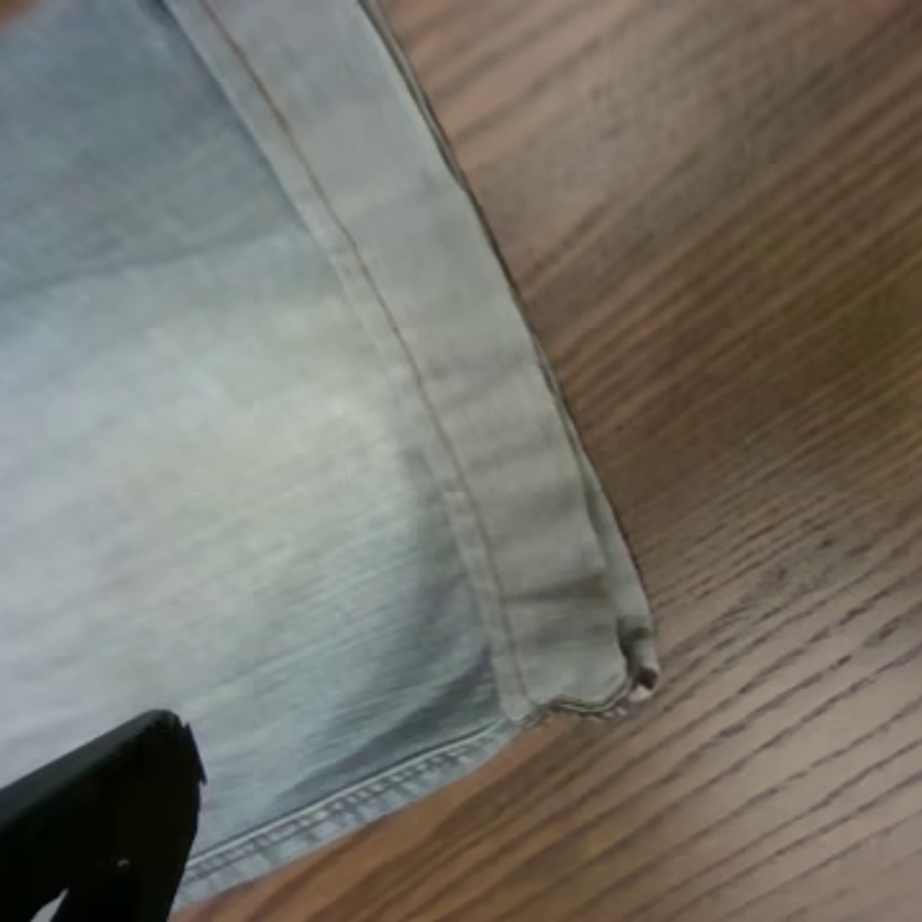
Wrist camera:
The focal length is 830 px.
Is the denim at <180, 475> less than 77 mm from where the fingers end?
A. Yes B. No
B.
